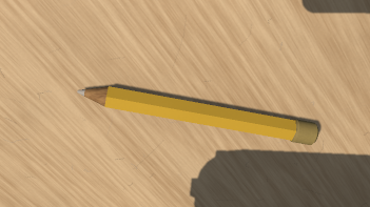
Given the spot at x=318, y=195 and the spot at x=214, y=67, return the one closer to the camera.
spot at x=214, y=67
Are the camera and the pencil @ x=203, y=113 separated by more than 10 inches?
no
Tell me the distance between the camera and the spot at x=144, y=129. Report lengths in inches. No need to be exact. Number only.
6
